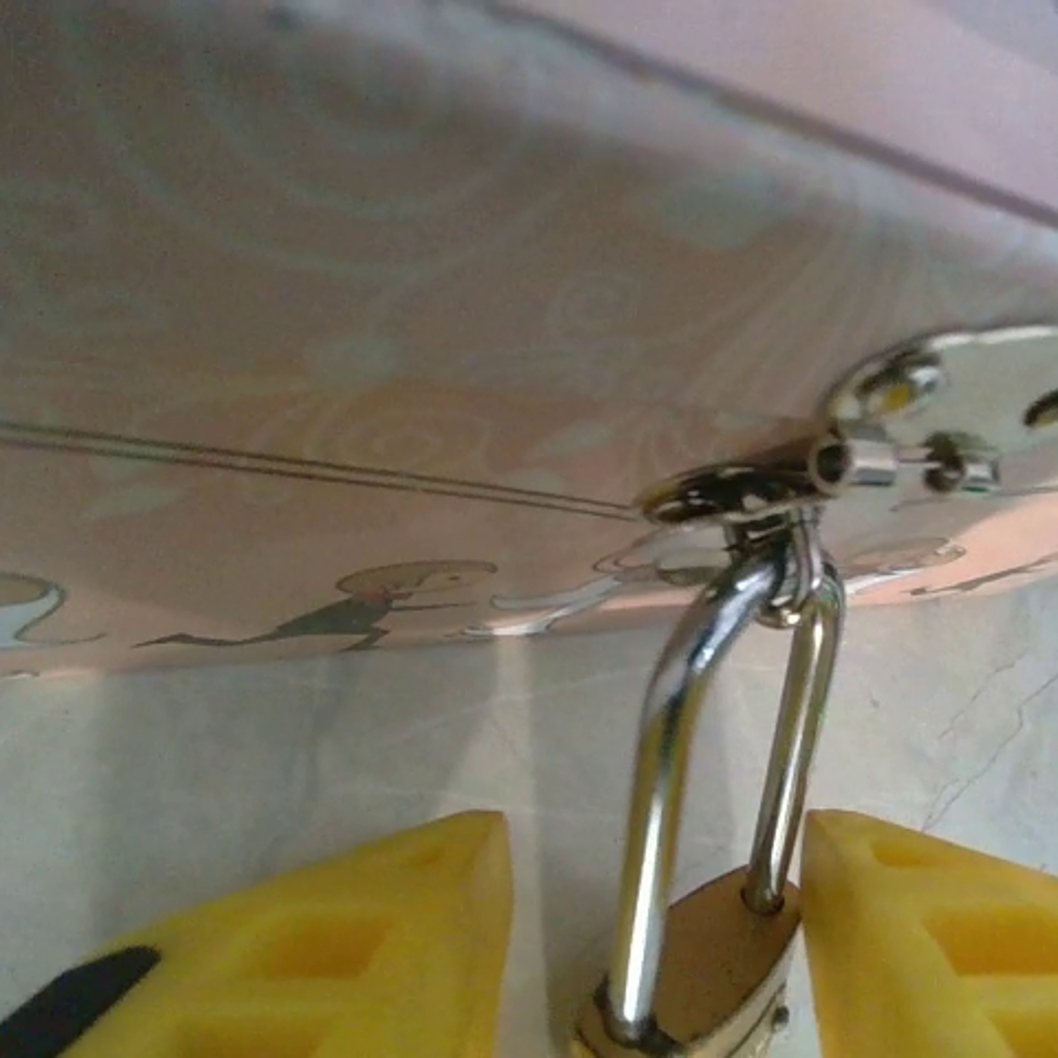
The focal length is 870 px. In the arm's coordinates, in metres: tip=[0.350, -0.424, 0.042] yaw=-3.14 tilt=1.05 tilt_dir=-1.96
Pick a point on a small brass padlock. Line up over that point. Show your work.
Small brass padlock: pixel (695, 981)
Where the gripper would land: (572, 874)
Error right in the picture ~ 0.003 m
Error up in the picture ~ -0.012 m
Picture right, in the arm's axes = (cos(yaw), sin(yaw)) = (cos(-3.14), sin(-3.14)) = (-1.000, -0.002)
Picture up, in the arm's axes = (-sin(yaw), cos(yaw)) = (0.002, -1.000)
Move = error right * picture right + error up * picture up = 0.003 * (-1.000, -0.002) + (-0.012) * (0.002, -1.000) = (-0.003, 0.012) m
Target = tip + move = (0.350, -0.424) + (-0.003, 0.012) = (0.347, -0.412) m
Distance to move = sqrt((-0.003)**2 + 0.012**2) = 0.012 m
Lined up to begin with (within 0.02 m)? 0.012 < 0.02, so yes
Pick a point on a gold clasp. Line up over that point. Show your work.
Gold clasp: pixel (959, 419)
Where the gripper would land: (572, 874)
Error right in the picture ~ -0.008 m (measured parallel to the ground, though from here the point appears right of the landing spot)
Error up in the picture ~ 0.025 m
Picture right, in the arm's axes = (cos(yaw), sin(yaw)) = (cos(-3.14), sin(-3.14)) = (-1.000, -0.002)
Picture up, in the arm's axes = (-sin(yaw), cos(yaw)) = (0.002, -1.000)
Move = error right * picture right + error up * picture up = -0.008 * (-1.000, -0.002) + 0.025 * (0.002, -1.000) = (0.008, -0.025) m
Target = tip + move = (0.350, -0.424) + (0.008, -0.025) = (0.358, -0.449) m
Distance to move = sqrt(0.008**2 + (-0.025)**2) = 0.026 m
Lined up to begin with (within 0.02 m)? 0.026 >= 0.02, so no
